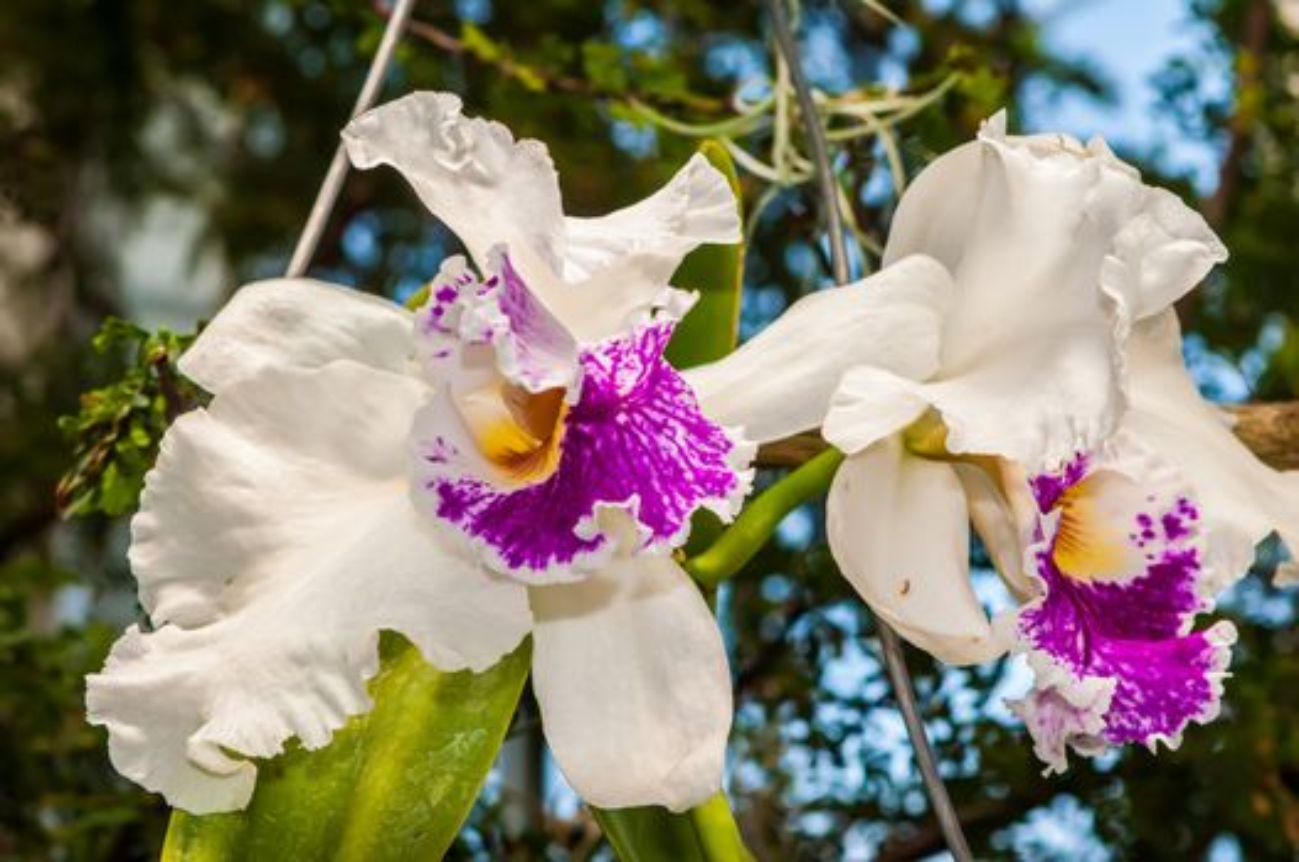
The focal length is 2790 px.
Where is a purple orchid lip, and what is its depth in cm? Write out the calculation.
Position in the image: (560, 434)
Endpoints: (422, 353), (728, 515)
Apparent span = sqrt((728 - 422)^2 + (515 - 353)^2) = 346 px
Real span ≈ 6.1 cm
Depth = focal length * real span / apparent span = 2790 * 6.1 / 346 = 49.2 cm
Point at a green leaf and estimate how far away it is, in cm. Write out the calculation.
Position in the image: (713, 286)
Endpoints: (701, 363), (725, 149)
Apparent span = sqrt((725 - 701)^2 + (363 - 149)^2) = 215 px
Real span ≈ 4.4 cm
Depth = focal length * real span / apparent span = 2790 * 4.4 / 215 = 57.1 cm
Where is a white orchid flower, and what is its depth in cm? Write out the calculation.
Position in the image: (459, 486)
Endpoints: (97, 722), (932, 264)
Apparent span = sqrt((932 - 97)^2 + (722 - 264)^2) = 952 px
Real span ≈ 17.2 cm
Depth = focal length * real span / apparent span = 2790 * 17.2 / 952 = 50.4 cm
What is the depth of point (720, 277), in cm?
58.1
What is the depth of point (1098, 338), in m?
0.502
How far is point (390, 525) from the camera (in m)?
0.512
